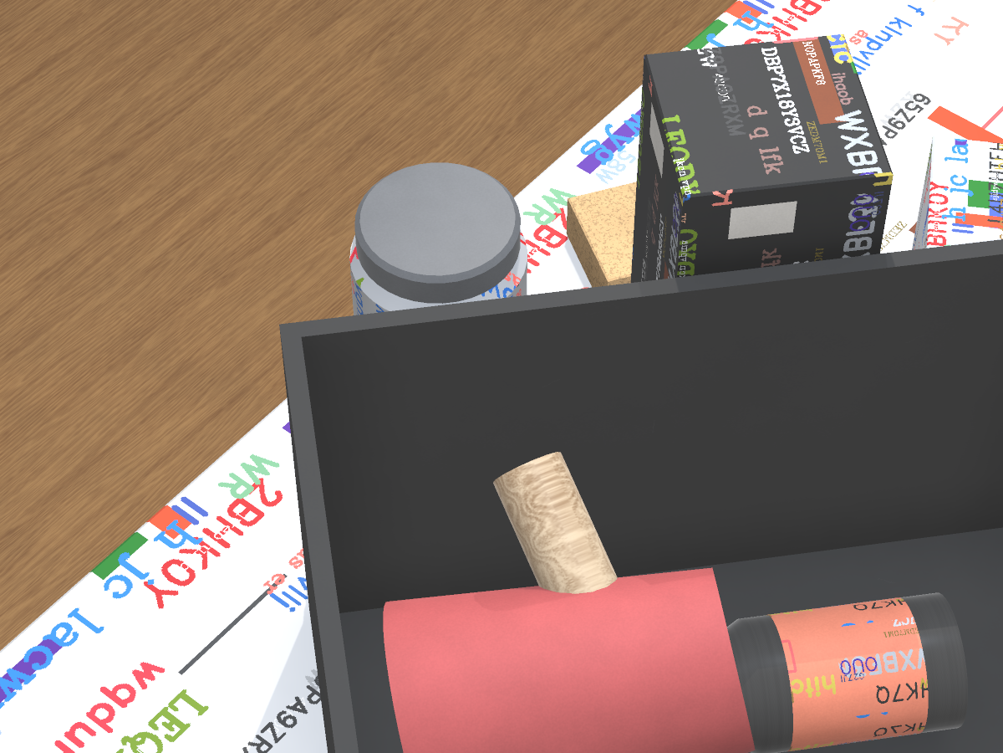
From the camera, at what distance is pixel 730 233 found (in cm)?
86.5

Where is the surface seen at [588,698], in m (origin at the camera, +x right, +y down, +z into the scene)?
(0.028, 0.103, 0.794)

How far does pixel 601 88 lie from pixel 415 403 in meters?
1.627

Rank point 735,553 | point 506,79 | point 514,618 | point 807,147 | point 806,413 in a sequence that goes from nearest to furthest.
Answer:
point 514,618 → point 807,147 → point 806,413 → point 735,553 → point 506,79

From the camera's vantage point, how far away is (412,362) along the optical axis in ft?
2.847

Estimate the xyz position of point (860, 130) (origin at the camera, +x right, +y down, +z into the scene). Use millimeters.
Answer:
(125, -86, 868)

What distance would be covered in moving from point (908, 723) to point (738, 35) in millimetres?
408

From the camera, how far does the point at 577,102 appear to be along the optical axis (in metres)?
2.466

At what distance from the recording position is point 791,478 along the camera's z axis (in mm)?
955

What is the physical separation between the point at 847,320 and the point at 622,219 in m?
0.216

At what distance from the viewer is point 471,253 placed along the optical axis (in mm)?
907

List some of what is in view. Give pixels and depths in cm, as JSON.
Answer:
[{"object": "bottle", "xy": [851, 673], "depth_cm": 90.3}]

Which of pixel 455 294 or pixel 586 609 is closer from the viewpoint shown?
pixel 586 609

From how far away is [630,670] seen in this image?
0.796 metres

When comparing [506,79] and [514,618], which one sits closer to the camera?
[514,618]

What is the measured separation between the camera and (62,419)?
2.208m

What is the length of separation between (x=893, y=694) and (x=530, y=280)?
27.9 cm

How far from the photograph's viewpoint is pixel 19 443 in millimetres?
2191
